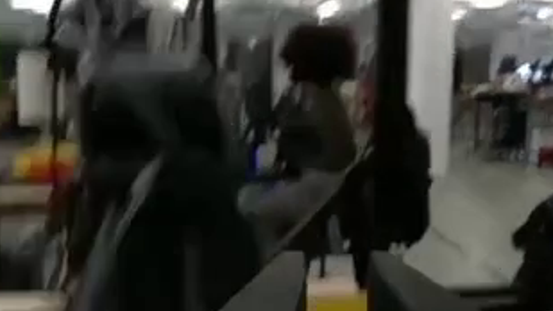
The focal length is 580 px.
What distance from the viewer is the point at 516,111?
5.597 metres

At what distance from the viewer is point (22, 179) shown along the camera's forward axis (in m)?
1.918

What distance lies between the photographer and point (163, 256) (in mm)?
267

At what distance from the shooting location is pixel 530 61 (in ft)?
17.837

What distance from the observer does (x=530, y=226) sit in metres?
0.853

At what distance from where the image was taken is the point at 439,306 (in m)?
0.079

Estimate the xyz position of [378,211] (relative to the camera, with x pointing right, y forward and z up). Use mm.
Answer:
(138, 774, -76)

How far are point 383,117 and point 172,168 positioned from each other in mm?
506

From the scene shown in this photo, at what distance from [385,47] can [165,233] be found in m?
0.519

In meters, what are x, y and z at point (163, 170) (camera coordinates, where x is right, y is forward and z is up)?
(-0.052, 0.269, -0.007)

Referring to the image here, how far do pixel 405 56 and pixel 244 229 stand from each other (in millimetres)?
511

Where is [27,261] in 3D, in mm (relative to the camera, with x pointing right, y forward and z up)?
(-857, 2005, -369)

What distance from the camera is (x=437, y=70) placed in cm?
506.1

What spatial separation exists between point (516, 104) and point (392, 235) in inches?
208.17

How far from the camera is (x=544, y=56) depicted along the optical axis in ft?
17.735

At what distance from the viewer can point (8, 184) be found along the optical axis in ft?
6.210
